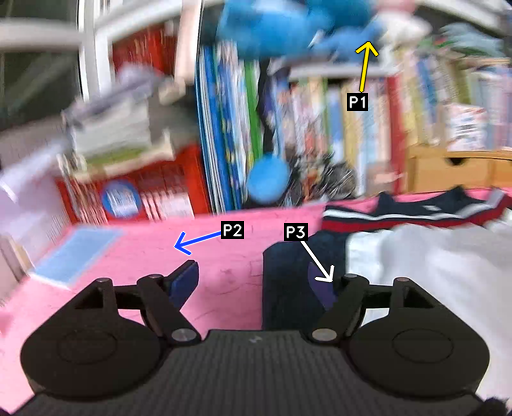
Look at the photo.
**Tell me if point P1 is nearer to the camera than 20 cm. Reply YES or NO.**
NO

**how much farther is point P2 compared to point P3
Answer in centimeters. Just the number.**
23.1

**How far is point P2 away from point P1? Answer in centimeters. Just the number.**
48.2

